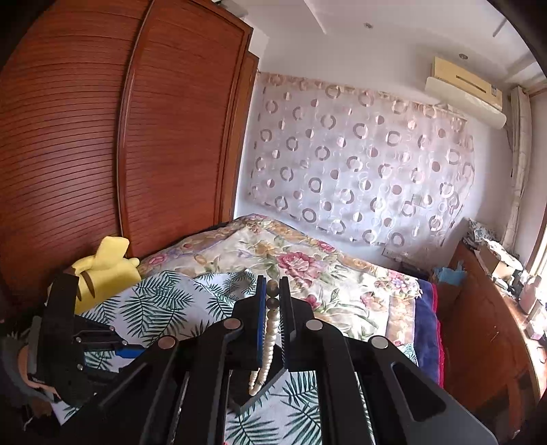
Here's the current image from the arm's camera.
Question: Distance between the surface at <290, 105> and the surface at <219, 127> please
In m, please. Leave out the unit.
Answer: 1.10

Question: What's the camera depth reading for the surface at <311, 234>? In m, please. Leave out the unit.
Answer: 2.23

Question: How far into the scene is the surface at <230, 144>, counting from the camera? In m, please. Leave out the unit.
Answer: 1.31

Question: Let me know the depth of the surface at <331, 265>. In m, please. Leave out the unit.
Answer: 1.25

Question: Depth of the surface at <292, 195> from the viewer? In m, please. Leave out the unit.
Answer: 2.20

